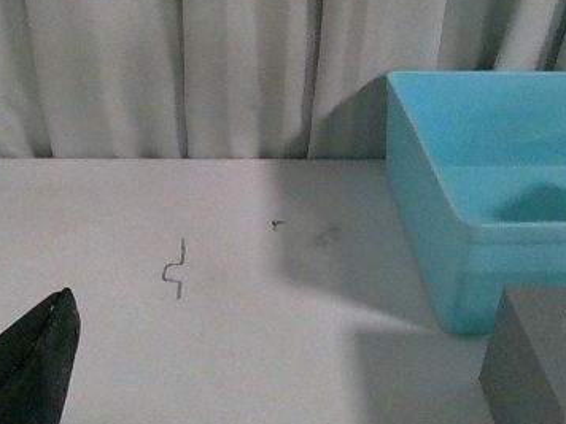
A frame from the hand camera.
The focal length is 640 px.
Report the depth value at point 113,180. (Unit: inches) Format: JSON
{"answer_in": 23.4}

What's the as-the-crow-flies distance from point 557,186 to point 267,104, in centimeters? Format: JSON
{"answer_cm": 28.5}

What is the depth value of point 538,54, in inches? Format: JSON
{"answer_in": 23.0}

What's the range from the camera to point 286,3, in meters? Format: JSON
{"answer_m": 0.529}

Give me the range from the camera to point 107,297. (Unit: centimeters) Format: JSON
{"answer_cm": 47.1}

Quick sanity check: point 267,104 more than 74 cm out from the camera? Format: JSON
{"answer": false}

